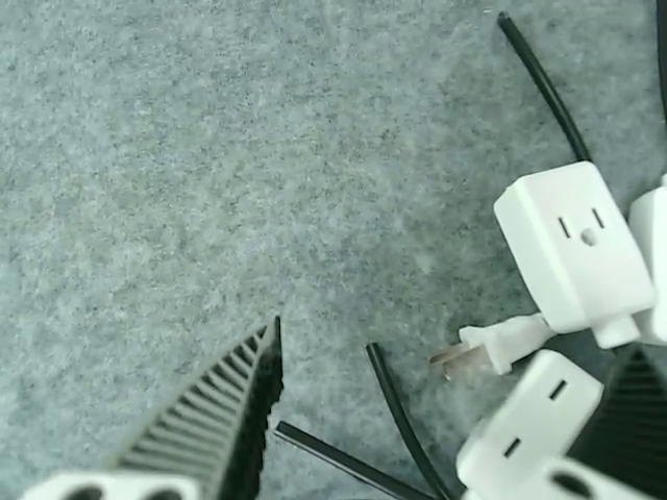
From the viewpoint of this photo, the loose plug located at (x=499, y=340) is 14.5cm away.
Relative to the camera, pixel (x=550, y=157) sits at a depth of 17.1cm.
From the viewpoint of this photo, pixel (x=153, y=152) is 19.6cm away.
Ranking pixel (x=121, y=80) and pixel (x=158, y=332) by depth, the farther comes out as pixel (x=121, y=80).
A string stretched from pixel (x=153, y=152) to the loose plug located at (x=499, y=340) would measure 15.1cm.
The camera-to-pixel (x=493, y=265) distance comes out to 16.6cm.
